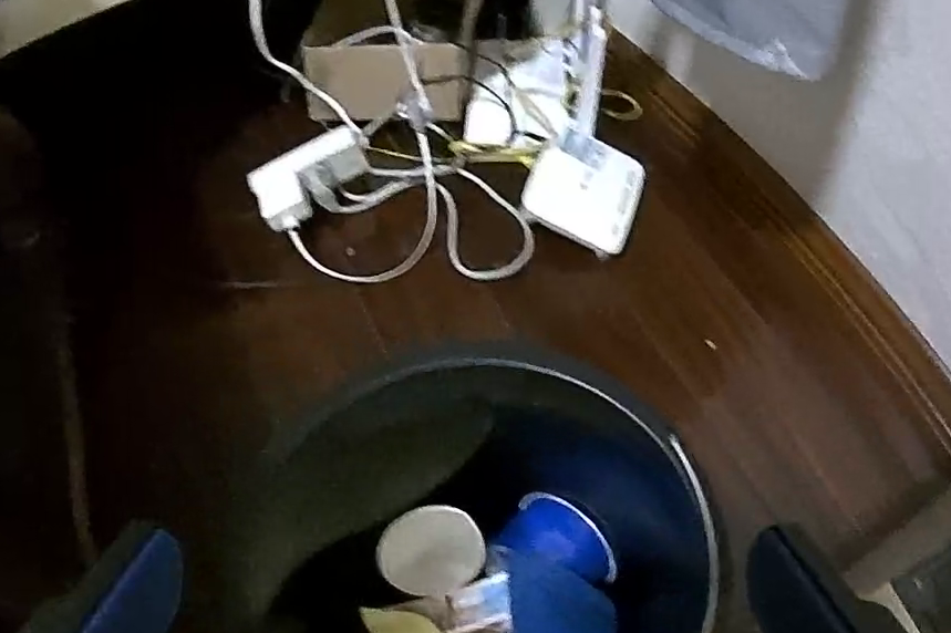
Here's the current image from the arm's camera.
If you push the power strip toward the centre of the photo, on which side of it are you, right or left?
left
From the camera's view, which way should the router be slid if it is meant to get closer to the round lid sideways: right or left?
left
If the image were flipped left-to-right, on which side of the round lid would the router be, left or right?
left
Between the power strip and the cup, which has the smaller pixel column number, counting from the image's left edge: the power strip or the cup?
the power strip
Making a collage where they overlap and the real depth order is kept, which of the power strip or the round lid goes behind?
the power strip
